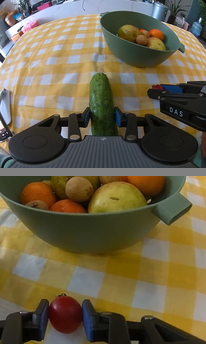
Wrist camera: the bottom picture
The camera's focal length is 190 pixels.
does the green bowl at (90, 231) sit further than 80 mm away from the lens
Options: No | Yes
Yes
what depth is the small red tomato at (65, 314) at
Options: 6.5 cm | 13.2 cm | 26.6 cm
13.2 cm
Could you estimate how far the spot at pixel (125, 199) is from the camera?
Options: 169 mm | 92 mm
169 mm
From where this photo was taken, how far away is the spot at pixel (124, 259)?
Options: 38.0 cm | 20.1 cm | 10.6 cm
20.1 cm
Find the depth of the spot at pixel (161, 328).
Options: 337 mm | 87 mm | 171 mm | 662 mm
87 mm
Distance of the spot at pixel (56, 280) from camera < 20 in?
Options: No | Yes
Yes
